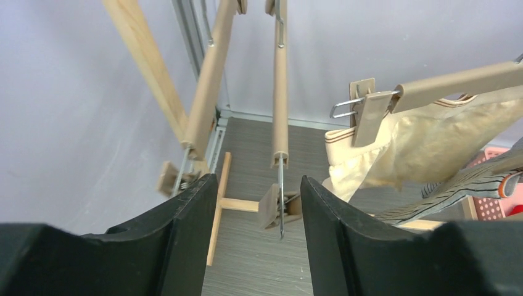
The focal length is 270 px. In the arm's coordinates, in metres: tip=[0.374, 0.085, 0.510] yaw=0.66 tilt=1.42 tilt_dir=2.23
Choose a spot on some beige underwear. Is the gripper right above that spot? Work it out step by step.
Beige underwear: pixel (433, 135)
Where the gripper would land: (260, 277)
Error right in the image: about 0.182 m
Error up in the image: about 0.094 m
Image right, in the arm's axes = (cos(yaw), sin(yaw)) = (cos(0.66), sin(0.66)) = (0.790, 0.613)
Image up, in the arm's axes = (-sin(yaw), cos(yaw)) = (-0.613, 0.790)
Move = error right * image right + error up * image up = 0.182 * (0.790, 0.613) + 0.094 * (-0.613, 0.790) = (0.086, 0.186) m
Goal = tip + move = (0.374, 0.085) + (0.086, 0.186) = (0.460, 0.271) m
Distance to move = sqrt(0.086^2 + 0.186^2) = 0.205 m
Lined up (within 0.02 m)? 0.205 >= 0.02, so no
